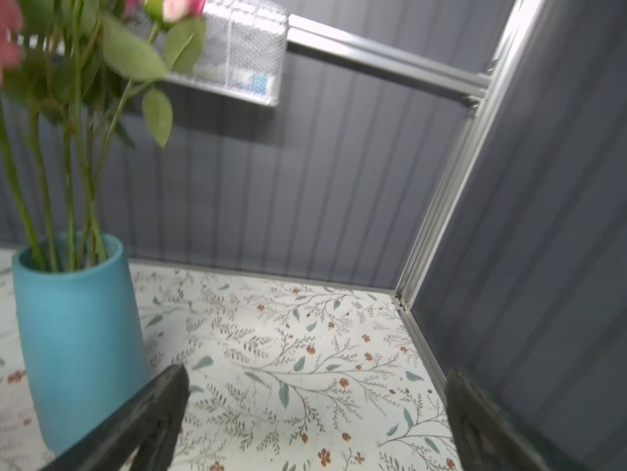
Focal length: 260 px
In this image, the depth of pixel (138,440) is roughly 6.5 cm.
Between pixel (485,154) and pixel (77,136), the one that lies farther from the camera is pixel (485,154).
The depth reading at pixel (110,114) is 25.3 cm.
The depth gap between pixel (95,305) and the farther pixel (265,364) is 20.2 cm.
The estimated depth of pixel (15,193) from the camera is 20.1 cm.
